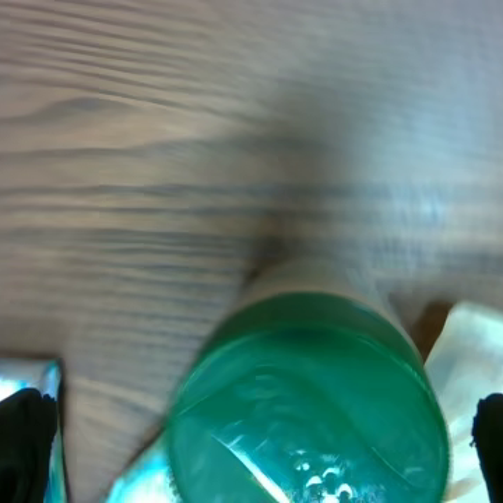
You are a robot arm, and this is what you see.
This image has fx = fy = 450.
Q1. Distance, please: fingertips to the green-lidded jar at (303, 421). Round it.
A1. Around 1 cm to the green-lidded jar at (303, 421).

